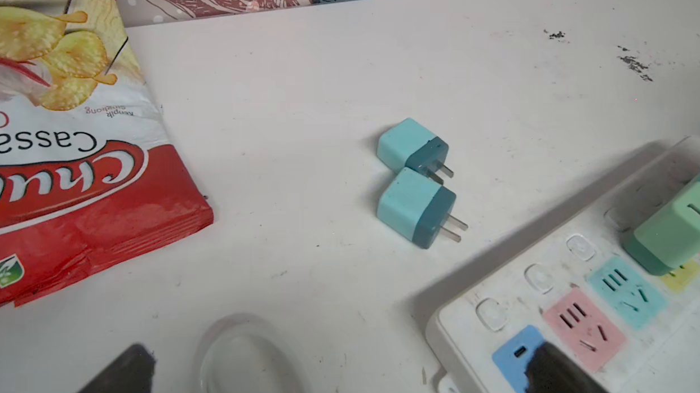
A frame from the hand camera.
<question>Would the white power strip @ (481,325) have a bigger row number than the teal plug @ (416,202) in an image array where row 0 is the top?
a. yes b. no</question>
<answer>a.</answer>
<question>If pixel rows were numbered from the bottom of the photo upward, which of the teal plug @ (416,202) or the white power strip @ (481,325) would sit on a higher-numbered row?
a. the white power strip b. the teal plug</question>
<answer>b.</answer>
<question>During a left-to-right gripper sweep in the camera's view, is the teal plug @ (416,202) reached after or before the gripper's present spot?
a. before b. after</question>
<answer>b.</answer>
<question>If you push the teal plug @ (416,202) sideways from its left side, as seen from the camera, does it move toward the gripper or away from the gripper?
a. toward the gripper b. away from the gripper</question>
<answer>b.</answer>
